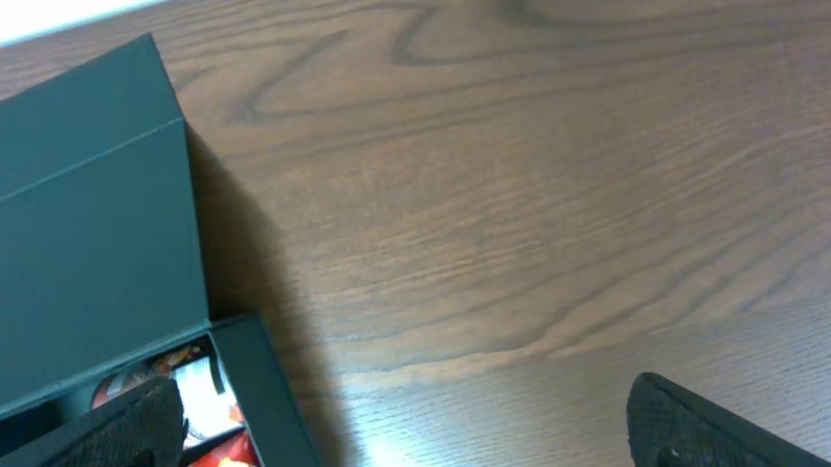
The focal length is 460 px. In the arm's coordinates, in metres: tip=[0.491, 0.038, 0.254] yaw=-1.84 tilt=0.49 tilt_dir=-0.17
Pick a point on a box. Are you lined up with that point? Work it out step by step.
Box: pixel (80, 298)
Spot straight below the gripper: (419, 308)
Gap right in the image ~ -0.232 m
Gap up in the image ~ 0.009 m
Image right, in the arm's axes = (cos(yaw), sin(yaw)) = (cos(-1.84), sin(-1.84)) = (-0.266, -0.964)
Image up, in the arm's axes = (-sin(yaw), cos(yaw)) = (0.964, -0.266)
Move = gap right * image right + gap up * image up = -0.232 * (-0.266, -0.964) + 0.009 * (0.964, -0.266) = (0.070, 0.221) m
Target = tip + move = (0.491, 0.038) + (0.070, 0.221) = (0.561, 0.259) m
Distance to move = sqrt(0.070**2 + 0.221**2) = 0.232 m
Lined up (within 0.02 m)? 0.232 >= 0.02, so no
